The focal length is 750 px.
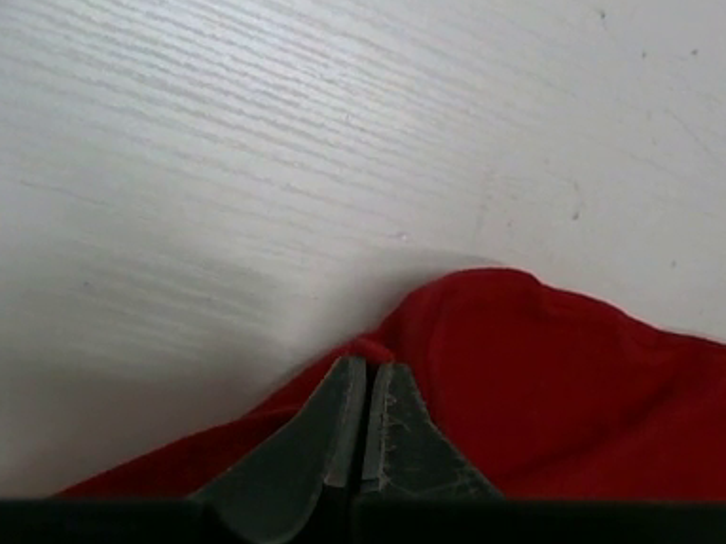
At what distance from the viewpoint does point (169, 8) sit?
184 millimetres

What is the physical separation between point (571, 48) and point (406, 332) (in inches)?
3.88

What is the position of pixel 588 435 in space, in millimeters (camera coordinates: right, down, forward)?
(72, 52, 232)

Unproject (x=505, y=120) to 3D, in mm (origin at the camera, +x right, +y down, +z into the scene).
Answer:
(41, -44, 216)

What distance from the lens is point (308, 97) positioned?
0.197 metres

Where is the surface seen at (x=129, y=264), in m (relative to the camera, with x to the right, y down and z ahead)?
(-0.058, -0.002, 0.188)

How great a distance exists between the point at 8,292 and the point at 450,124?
122 millimetres

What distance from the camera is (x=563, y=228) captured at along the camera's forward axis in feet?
0.744

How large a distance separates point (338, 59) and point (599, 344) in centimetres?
11.6

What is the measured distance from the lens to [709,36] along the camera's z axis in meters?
0.235

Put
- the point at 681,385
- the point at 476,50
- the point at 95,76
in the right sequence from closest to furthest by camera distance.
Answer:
the point at 95,76 → the point at 476,50 → the point at 681,385

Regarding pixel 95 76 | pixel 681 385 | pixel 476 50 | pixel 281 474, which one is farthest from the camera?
pixel 681 385

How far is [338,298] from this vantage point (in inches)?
8.13

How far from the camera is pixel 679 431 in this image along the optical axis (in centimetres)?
24.0

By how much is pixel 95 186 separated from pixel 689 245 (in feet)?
0.603

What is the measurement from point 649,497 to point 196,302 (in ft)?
0.541

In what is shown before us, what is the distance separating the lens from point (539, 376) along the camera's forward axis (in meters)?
0.224

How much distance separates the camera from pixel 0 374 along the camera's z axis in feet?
0.597

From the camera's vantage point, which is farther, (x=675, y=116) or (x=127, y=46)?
(x=675, y=116)

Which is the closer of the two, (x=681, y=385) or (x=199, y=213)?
(x=199, y=213)

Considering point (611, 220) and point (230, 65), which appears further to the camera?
point (611, 220)

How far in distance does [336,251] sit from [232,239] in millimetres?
28

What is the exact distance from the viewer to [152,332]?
0.192m
